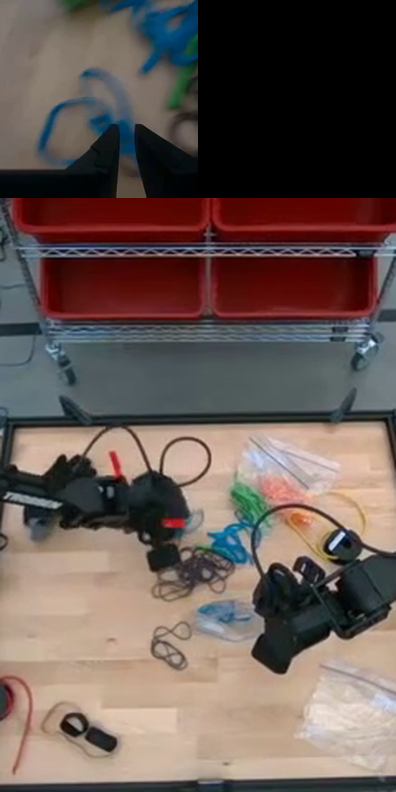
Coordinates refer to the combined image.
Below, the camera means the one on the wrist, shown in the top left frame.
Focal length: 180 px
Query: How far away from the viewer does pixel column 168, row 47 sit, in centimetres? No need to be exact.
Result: It's roughly 14 centimetres from the lens.
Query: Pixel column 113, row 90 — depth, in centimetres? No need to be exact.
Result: 15 centimetres from the camera.
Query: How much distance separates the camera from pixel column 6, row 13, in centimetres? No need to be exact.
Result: About 19 centimetres from the camera.
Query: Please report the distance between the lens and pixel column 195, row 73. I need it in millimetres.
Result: About 139 millimetres.
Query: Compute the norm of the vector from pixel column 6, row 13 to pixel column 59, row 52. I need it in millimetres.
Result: 79 millimetres or so.
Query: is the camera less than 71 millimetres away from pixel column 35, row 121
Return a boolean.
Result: false
